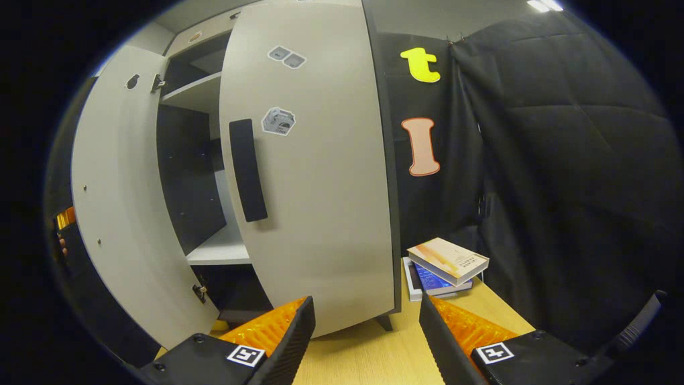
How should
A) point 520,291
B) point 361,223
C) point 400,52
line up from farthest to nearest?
1. point 400,52
2. point 520,291
3. point 361,223

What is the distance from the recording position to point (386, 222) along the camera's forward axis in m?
0.36

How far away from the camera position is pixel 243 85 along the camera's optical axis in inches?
9.87

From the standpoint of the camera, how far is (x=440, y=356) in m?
0.07

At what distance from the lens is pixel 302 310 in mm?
115

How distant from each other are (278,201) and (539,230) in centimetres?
90.7

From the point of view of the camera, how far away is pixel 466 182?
2.888 ft

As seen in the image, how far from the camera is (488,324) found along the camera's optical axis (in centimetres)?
7.3

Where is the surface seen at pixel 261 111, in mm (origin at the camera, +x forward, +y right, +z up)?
(268, -117, 133)

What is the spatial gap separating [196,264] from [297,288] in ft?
0.92

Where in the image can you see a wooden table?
[365,380]

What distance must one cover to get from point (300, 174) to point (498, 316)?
0.68 m

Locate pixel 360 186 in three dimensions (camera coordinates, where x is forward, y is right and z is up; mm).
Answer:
(334, 29, 12)

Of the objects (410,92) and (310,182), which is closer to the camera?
(310,182)

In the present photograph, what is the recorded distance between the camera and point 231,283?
0.56 m

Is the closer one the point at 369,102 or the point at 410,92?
the point at 369,102

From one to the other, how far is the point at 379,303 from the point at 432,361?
23.2cm

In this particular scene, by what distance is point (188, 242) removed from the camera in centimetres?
42.3
